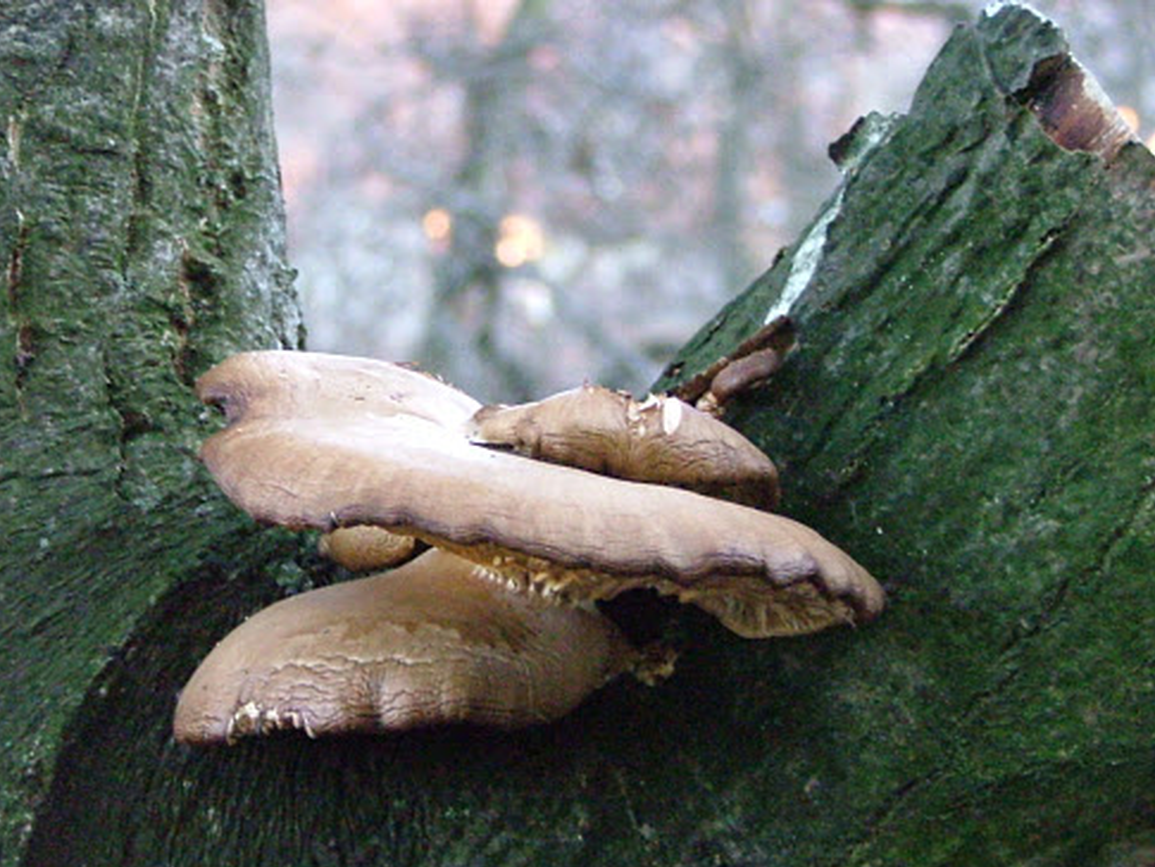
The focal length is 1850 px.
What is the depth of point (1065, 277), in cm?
34.8
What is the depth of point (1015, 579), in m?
0.338
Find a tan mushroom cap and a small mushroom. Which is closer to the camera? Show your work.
Tan mushroom cap: pixel (503, 499), depth ≈ 30.3 cm
Small mushroom: pixel (403, 658), depth ≈ 33.9 cm
Depths: 30.3 < 33.9
Answer: tan mushroom cap
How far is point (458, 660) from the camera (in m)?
0.339
